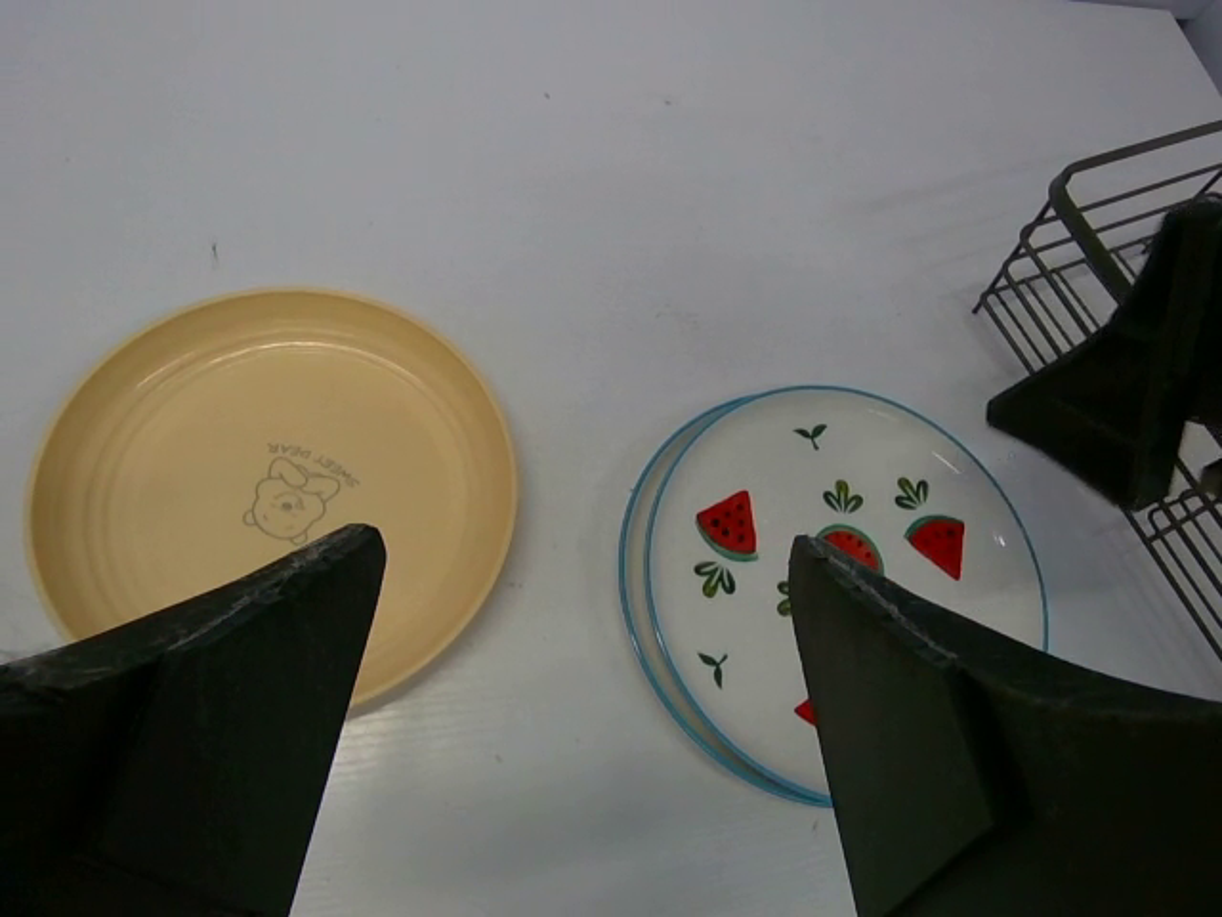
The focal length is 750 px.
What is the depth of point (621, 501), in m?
0.376
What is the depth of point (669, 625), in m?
0.343
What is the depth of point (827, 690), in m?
0.122
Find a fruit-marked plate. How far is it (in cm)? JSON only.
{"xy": [842, 467], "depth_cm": 39.1}
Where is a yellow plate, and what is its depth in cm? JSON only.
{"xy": [270, 419], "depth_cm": 34.8}
